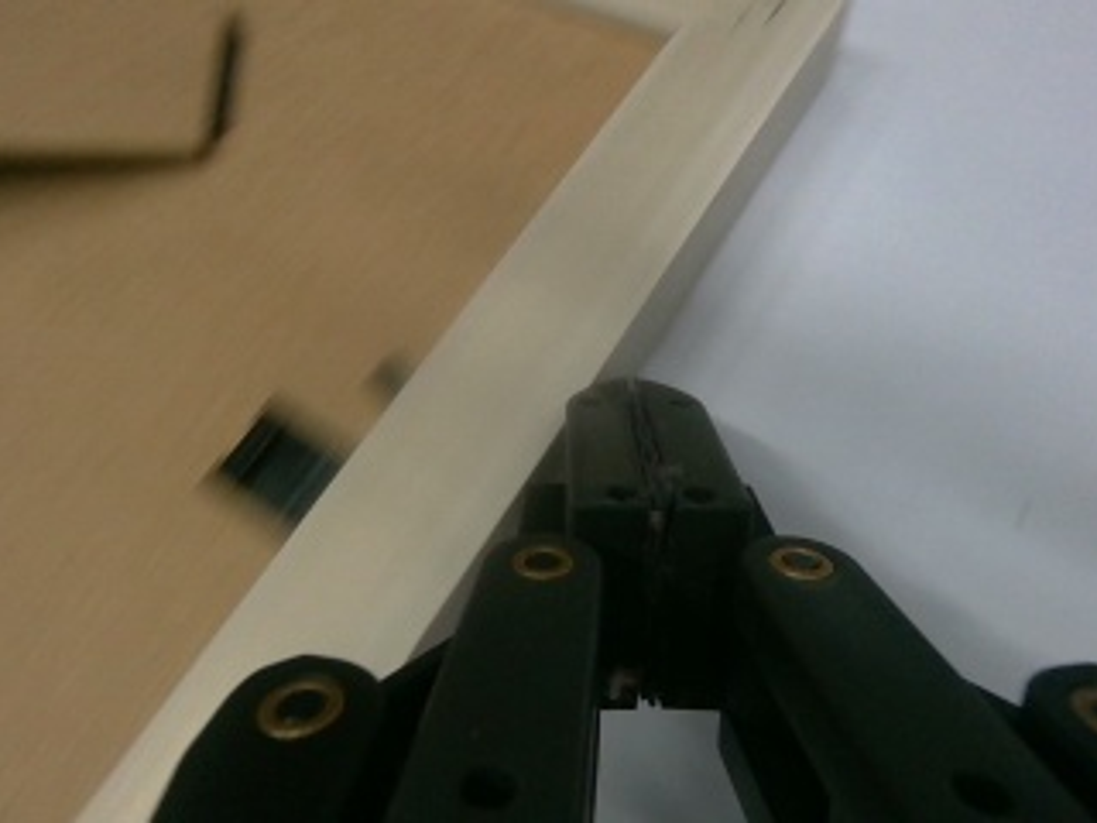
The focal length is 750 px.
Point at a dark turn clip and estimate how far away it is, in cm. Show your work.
Location: (265, 454)
Edge pixels: (254, 500), (308, 428)
Size in the image = sqrt((308 - 254)**2 + (500 - 428)**2) = 90 px
Actual size ~ 1.2 cm
Depth = focal length * actual size / size in the image = 750 * 1.2 / 90 = 10.0 cm
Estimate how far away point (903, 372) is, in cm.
11.8
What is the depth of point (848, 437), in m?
0.114
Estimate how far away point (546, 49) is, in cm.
13.5
